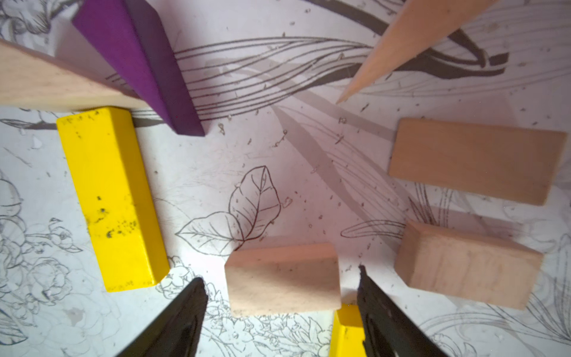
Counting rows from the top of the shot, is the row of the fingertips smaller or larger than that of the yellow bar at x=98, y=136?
The row number is larger for the fingertips.

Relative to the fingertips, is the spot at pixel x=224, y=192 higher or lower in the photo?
In the photo, the spot at pixel x=224, y=192 appears higher than the fingertips.

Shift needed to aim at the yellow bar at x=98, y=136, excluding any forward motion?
The offset is 9.1 cm to the left and 5.9 cm up.

